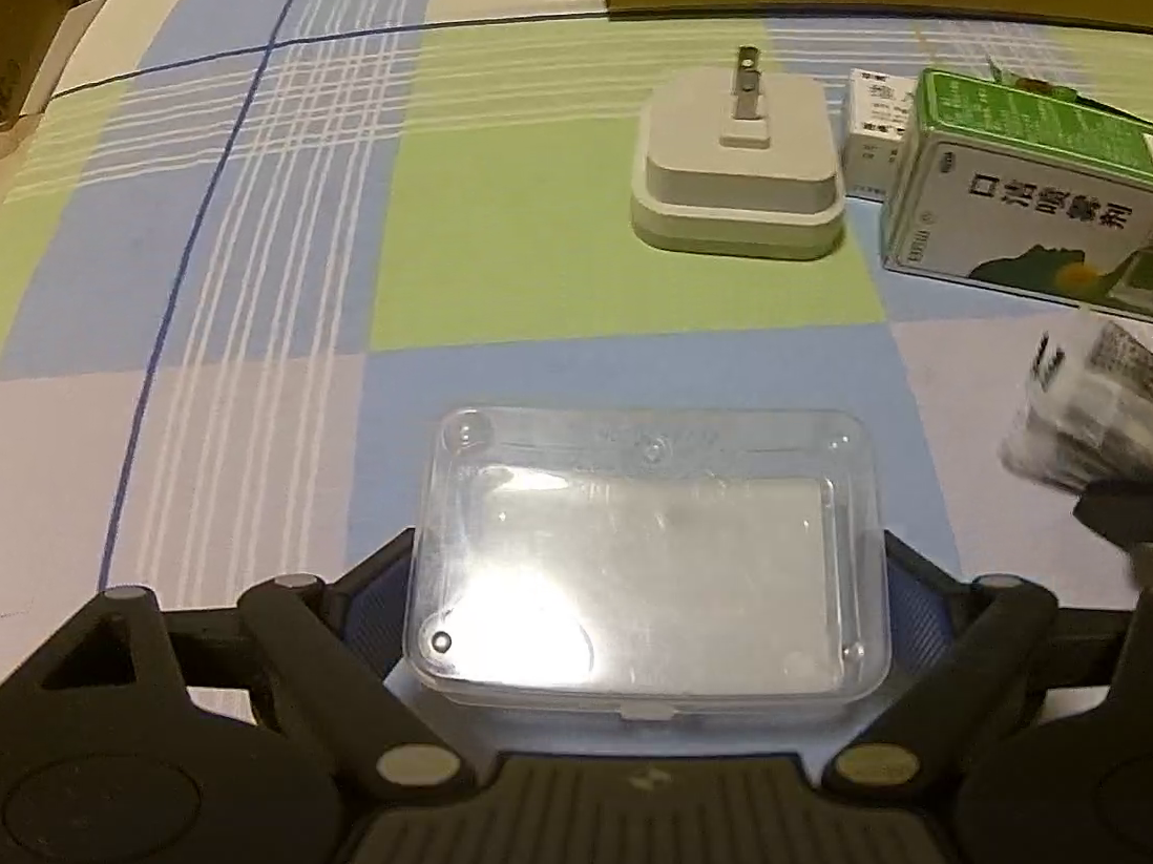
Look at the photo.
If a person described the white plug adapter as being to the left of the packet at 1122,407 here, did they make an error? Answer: no
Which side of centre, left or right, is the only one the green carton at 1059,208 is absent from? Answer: left
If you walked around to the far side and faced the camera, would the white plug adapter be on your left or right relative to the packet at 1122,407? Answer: right
